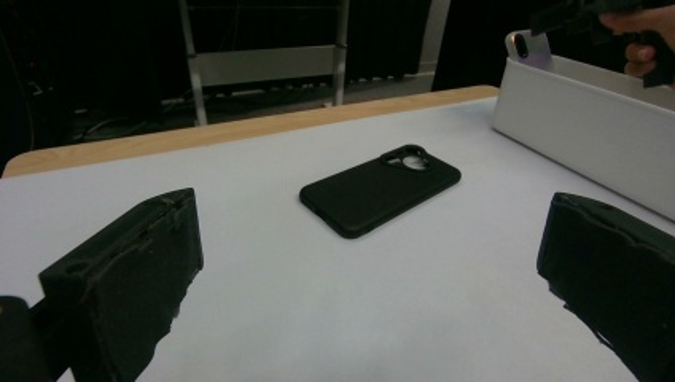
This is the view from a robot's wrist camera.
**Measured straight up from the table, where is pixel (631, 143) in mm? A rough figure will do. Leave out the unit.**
58

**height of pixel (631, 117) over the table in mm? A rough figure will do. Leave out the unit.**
81

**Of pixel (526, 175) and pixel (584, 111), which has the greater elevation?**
pixel (584, 111)

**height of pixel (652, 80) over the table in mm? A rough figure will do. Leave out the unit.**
102

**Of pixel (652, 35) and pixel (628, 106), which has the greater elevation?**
pixel (652, 35)

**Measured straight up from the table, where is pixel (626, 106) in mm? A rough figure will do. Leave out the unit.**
89

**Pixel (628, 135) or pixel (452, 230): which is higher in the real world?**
pixel (628, 135)

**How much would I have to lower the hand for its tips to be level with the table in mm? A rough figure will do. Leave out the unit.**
124

